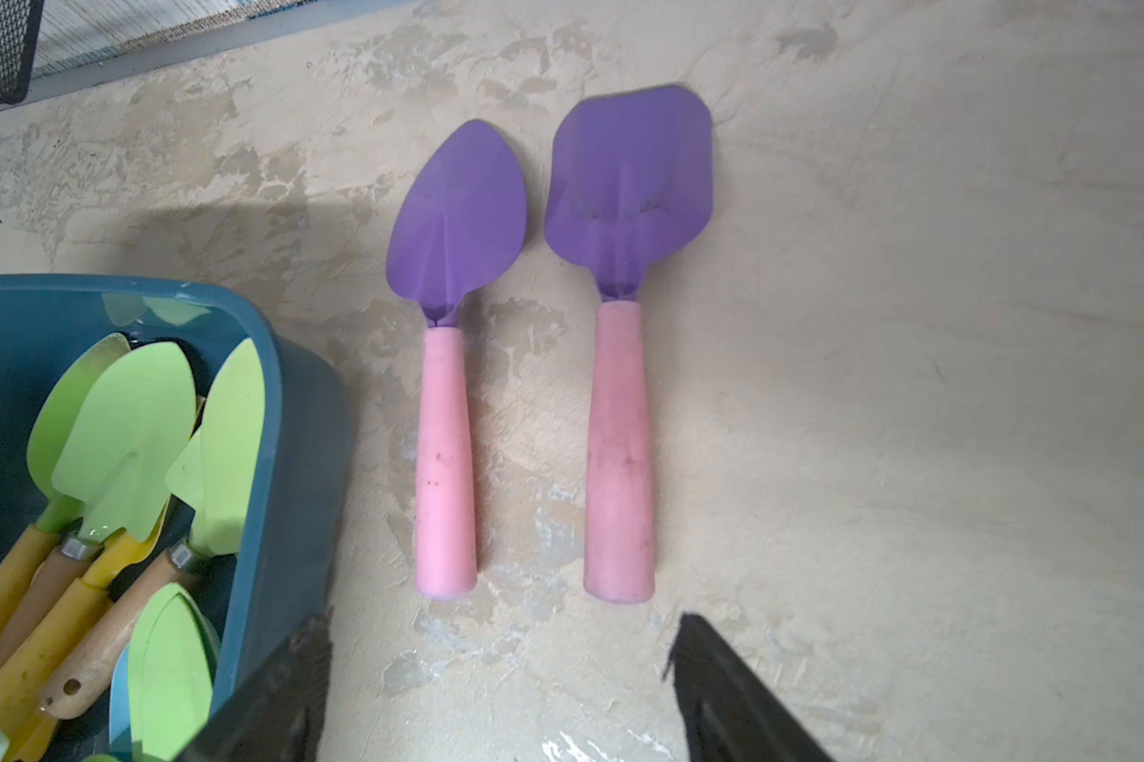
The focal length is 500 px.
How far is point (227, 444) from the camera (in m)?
0.245
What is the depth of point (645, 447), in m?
0.182
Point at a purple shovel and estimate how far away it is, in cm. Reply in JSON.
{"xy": [632, 156], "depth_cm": 20.6}
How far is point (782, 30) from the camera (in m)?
0.215
